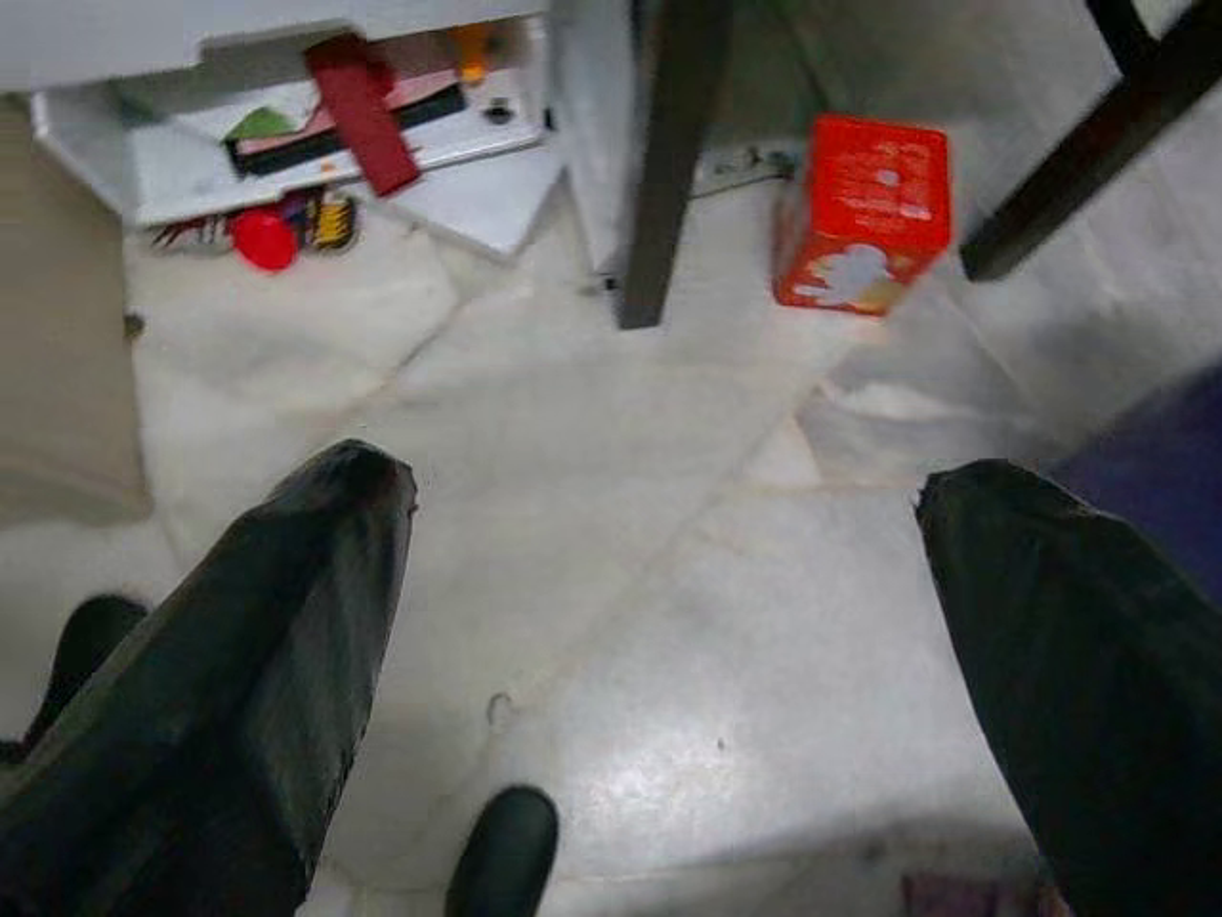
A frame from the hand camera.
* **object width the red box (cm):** 15.3
